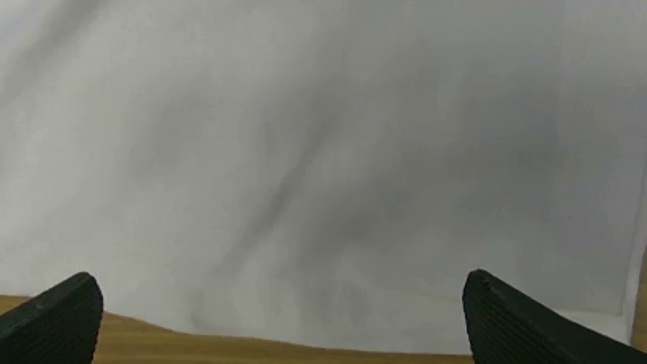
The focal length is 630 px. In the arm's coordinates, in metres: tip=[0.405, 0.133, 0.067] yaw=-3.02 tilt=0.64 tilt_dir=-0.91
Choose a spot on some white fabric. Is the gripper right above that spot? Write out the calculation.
White fabric: at (279, 71)
Spot straight below the gripper: (342, 215)
Gap right in the picture ≈ -0.019 m
Gap up in the picture ≈ 0.043 m
Picture right, in the arm's axes = (cos(yaw), sin(yaw)) = (cos(-3.02), sin(-3.02)) = (-0.993, -0.121)
Picture up, in the arm's axes = (-sin(yaw), cos(yaw)) = (0.121, -0.993)
Move = gap right × picture right + gap up × picture up = -0.019 × (-0.993, -0.121) + 0.043 × (0.121, -0.993) = (0.024, -0.040) m
Goal = tip + move = (0.405, 0.133) + (0.024, -0.040) = (0.429, 0.093) m
Distance to move = √(0.024² + (-0.040)²) = 0.047 m
Lined up (within 0.02 m)? 0.047 ≥ 0.02, so no
